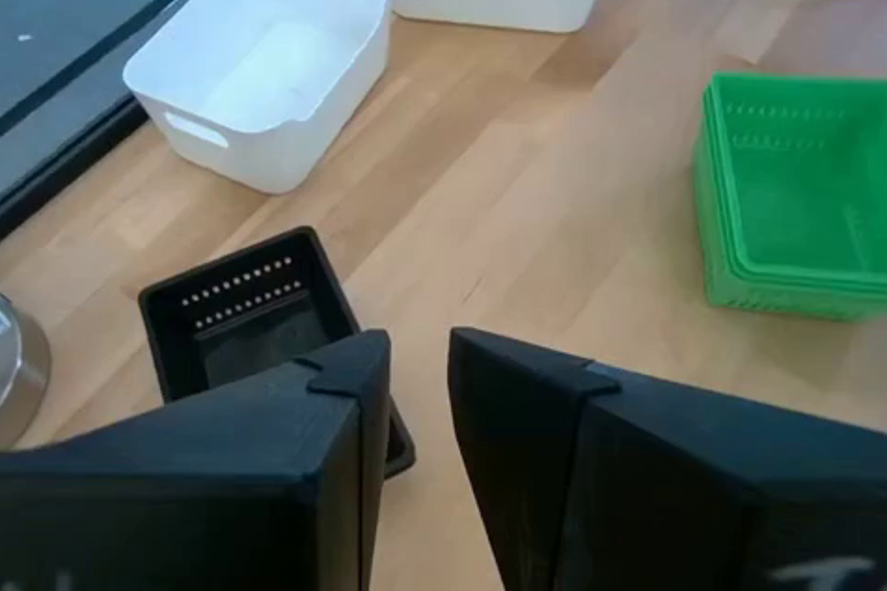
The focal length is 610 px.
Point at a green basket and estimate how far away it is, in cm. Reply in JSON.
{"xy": [824, 224], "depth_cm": 41.0}
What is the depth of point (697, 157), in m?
0.428
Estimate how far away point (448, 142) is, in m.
0.482
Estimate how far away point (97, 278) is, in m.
0.447
